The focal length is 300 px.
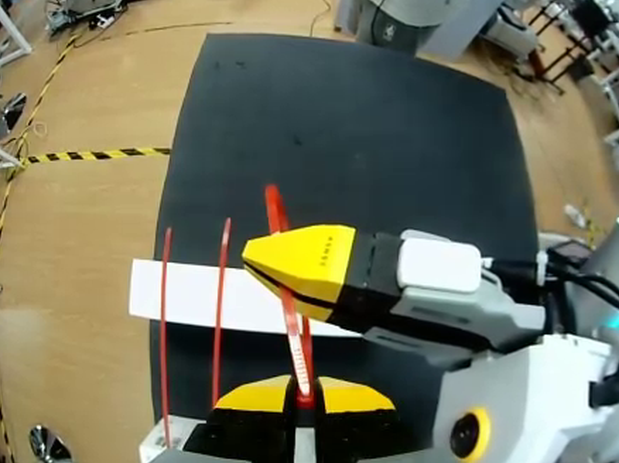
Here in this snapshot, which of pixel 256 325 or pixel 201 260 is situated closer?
pixel 256 325

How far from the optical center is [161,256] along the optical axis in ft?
1.28

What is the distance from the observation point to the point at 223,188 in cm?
42.4

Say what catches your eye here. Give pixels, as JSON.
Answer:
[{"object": "thin red strap", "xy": [291, 326]}]

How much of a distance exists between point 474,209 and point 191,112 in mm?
510

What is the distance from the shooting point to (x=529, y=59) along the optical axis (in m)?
1.76

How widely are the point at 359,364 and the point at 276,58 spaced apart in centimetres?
53.8

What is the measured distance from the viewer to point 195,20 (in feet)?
4.65

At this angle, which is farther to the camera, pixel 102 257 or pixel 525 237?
pixel 102 257

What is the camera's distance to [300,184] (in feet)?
1.44

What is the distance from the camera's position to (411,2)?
1.733 feet

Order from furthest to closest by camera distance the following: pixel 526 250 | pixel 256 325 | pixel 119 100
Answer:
pixel 119 100 > pixel 526 250 > pixel 256 325

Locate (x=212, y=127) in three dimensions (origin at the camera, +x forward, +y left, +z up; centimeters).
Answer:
(44.3, 15.4, 16.8)

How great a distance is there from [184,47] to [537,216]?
2295mm

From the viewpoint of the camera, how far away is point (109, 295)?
3.471 feet

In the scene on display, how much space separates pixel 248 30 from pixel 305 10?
1.355ft

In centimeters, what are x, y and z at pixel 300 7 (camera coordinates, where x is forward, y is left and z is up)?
(152.0, 5.8, 143.6)

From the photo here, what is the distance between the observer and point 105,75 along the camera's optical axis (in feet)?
4.18
